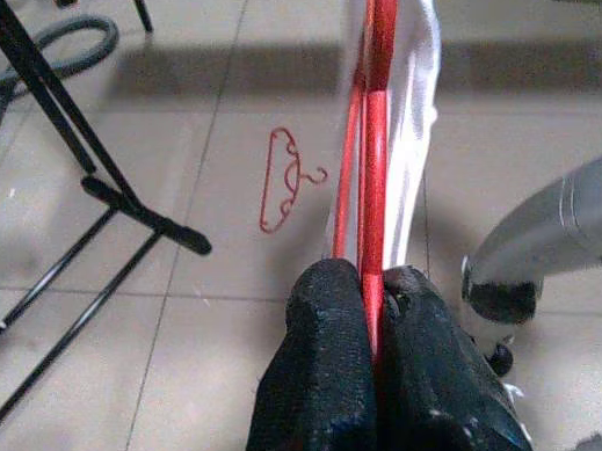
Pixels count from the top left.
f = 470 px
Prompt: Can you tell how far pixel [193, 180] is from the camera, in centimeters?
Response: It's 119.7 cm away.

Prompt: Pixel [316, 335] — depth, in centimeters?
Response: Close to 6.6 cm.

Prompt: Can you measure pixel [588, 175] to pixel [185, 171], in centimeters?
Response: That's roughly 97.4 cm.

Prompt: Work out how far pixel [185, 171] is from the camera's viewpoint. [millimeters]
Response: It's roughly 1216 mm from the lens.

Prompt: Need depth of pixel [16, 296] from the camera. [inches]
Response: Somewhere near 42.2 in.

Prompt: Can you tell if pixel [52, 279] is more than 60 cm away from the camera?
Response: yep

